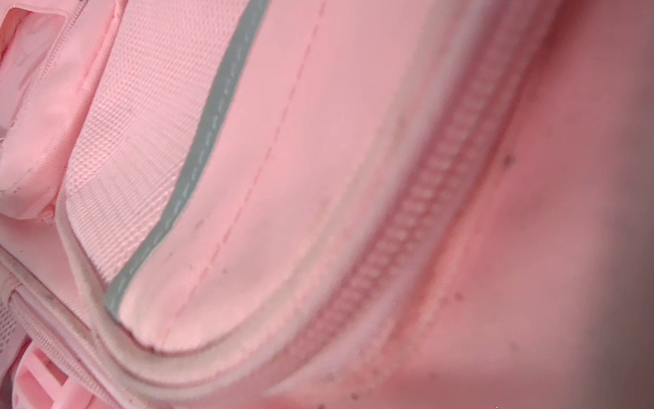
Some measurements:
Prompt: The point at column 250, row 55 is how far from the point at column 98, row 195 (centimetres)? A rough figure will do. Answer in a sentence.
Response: I'd say 6 cm.

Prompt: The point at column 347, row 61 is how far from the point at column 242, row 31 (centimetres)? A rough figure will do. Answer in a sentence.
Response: I'd say 3 cm.

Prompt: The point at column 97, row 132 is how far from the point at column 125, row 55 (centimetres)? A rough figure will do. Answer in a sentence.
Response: I'd say 2 cm.

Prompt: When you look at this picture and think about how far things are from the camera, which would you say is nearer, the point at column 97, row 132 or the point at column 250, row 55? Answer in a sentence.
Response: The point at column 250, row 55 is closest.

